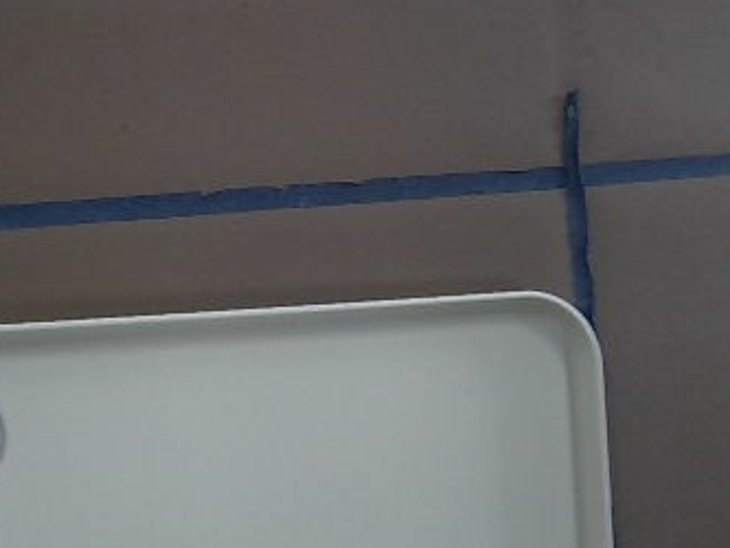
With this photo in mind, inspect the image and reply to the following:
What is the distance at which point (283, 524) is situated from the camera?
41.7cm

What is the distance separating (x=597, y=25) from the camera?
479mm

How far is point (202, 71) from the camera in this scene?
16.57 inches

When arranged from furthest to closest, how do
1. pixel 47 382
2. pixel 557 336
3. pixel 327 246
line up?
pixel 557 336, pixel 327 246, pixel 47 382

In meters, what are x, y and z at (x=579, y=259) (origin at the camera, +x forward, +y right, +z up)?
(0.469, 0.097, 0.006)

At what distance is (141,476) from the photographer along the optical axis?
40.1 cm

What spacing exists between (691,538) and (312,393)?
0.194 metres

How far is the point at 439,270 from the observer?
1.467ft

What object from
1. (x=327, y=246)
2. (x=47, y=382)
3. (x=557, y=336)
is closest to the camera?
(x=47, y=382)

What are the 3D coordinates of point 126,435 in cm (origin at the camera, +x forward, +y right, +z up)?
(40.0, -9.5, -6.4)

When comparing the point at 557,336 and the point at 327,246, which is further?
the point at 557,336

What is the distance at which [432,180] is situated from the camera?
0.449 m

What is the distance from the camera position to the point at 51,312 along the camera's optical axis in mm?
395

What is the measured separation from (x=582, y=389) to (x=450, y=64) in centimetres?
15.6

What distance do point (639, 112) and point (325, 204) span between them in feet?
0.519

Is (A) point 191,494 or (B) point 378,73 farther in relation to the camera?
(B) point 378,73

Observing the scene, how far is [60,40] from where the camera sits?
15.91 inches

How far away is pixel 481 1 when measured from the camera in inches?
18.19

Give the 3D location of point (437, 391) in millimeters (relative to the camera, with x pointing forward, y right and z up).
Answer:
(441, 31, -51)

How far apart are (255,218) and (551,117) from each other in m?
0.145

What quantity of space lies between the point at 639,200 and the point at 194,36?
8.48 inches

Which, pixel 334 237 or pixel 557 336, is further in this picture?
pixel 557 336
